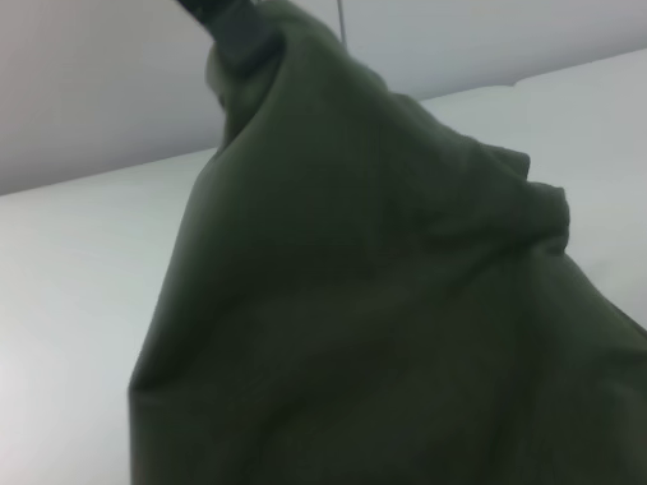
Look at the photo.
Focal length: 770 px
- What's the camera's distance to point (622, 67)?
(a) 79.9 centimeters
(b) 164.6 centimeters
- (a)
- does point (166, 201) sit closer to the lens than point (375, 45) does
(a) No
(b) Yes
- (b)
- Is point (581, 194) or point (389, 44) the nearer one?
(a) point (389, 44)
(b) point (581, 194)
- (b)
